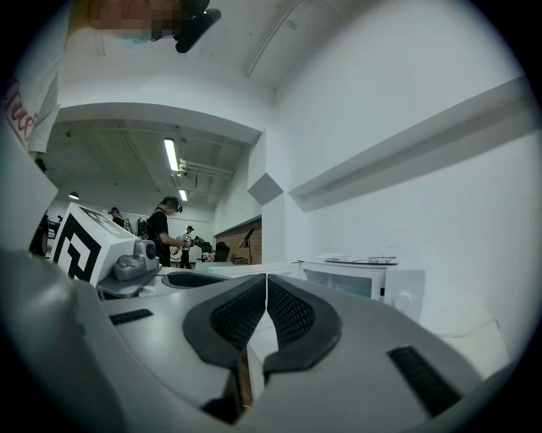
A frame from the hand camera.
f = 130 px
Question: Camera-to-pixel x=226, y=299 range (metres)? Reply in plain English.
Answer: In this image, the depth of pixel x=226, y=299 is roughly 0.06 m.

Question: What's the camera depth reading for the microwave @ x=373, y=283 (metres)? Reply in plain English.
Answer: The camera sees the microwave @ x=373, y=283 at a depth of 0.27 m.

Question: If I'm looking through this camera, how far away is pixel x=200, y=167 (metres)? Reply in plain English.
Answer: Looking through the camera, pixel x=200, y=167 is about 2.79 m away.

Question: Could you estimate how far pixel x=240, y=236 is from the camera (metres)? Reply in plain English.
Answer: The distance from the camera to pixel x=240, y=236 comes out to 2.38 m.

